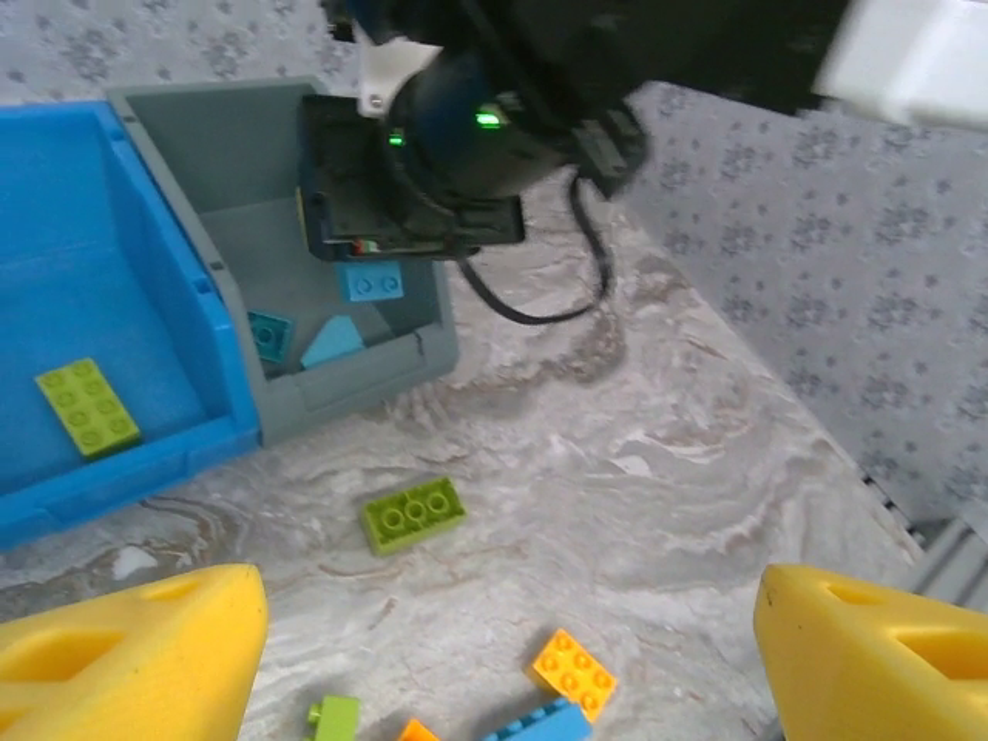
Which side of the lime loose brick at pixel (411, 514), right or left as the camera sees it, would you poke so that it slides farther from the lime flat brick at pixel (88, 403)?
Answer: left
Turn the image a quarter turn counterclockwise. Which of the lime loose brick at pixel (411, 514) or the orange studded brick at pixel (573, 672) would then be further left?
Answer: the lime loose brick
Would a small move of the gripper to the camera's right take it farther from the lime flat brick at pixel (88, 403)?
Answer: yes
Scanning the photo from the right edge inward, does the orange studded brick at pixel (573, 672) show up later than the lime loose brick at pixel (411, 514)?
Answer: no
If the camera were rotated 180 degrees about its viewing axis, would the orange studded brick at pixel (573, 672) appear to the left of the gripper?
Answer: yes
